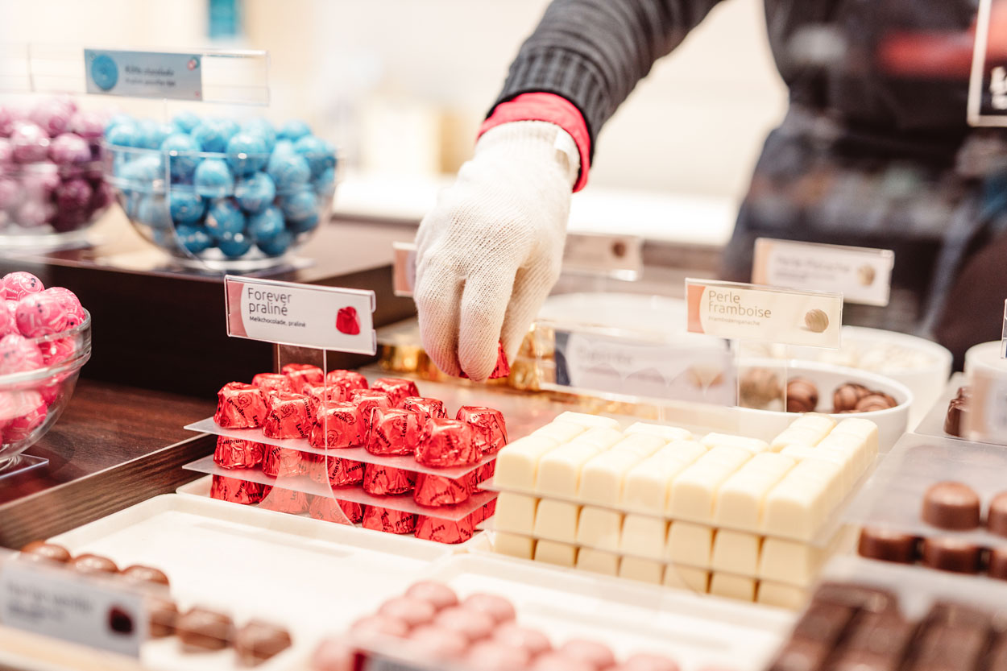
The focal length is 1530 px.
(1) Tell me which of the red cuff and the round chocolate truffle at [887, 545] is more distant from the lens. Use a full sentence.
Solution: Checking the red cuff against the round chocolate truffle at [887, 545], the farther from the camera turns out to be the red cuff.
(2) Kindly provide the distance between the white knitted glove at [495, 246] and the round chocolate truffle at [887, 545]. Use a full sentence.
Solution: The white knitted glove at [495, 246] and the round chocolate truffle at [887, 545] sit about 30 cm from each other.
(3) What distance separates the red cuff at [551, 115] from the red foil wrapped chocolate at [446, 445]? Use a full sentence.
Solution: Taking depth into account, the red cuff at [551, 115] and the red foil wrapped chocolate at [446, 445] are 28 cm apart.
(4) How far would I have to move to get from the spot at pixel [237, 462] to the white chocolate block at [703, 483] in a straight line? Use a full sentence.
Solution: Measured point to point, the spot at pixel [237, 462] and the white chocolate block at [703, 483] are 29 cm apart.
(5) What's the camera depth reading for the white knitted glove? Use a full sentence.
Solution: The depth of the white knitted glove is 91 cm.
